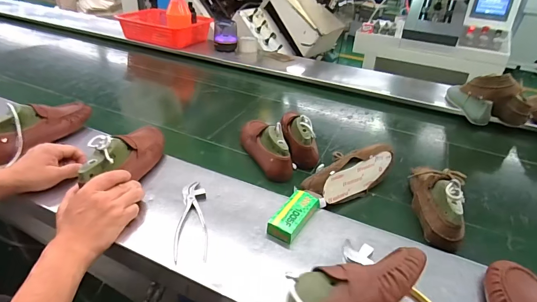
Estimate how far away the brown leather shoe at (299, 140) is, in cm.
89.2
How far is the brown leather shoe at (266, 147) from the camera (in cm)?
84.4
